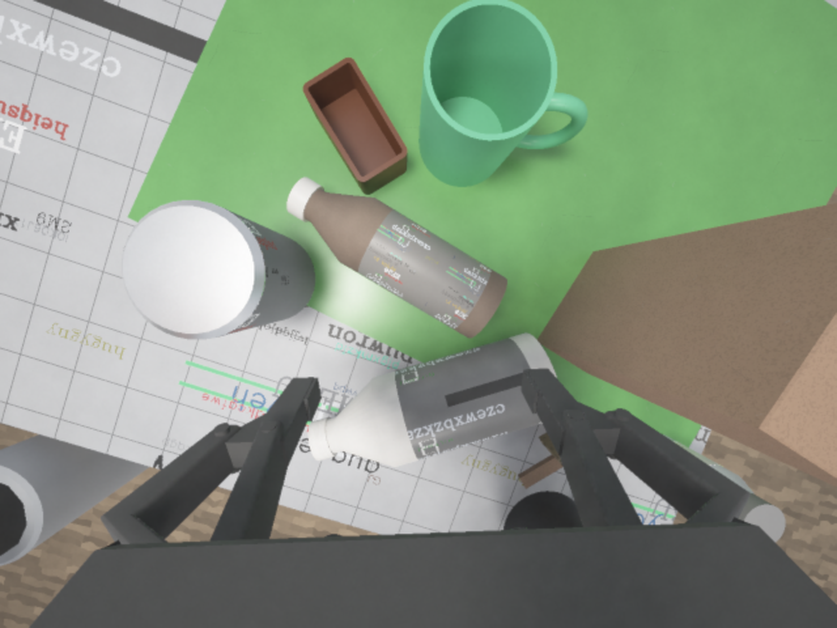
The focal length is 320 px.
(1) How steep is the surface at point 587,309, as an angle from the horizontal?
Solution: 90 degrees
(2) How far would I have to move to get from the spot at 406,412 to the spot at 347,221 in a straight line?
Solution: 13.8 centimetres
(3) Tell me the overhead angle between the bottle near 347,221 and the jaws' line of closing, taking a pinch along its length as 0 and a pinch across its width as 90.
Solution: 33 degrees
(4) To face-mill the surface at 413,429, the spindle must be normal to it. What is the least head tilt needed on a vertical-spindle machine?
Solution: 1 degree
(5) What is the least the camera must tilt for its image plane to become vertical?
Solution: 85 degrees
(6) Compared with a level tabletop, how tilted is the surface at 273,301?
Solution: 90 degrees
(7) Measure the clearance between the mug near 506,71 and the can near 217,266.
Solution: 12.3 centimetres
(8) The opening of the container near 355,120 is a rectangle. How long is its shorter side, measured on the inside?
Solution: 3.7 centimetres
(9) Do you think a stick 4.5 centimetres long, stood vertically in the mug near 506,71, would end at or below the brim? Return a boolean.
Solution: true
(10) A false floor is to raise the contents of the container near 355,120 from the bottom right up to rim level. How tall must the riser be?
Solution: 3.1 centimetres
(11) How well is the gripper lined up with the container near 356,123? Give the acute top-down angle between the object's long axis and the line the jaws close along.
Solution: 60 degrees
